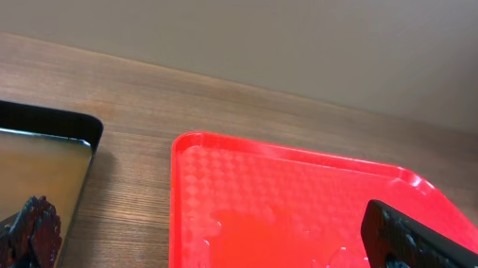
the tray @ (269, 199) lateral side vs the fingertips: Right.
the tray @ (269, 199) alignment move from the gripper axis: Right by 7.0 cm; down by 18.1 cm.
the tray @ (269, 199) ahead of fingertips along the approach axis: 20.6 cm.
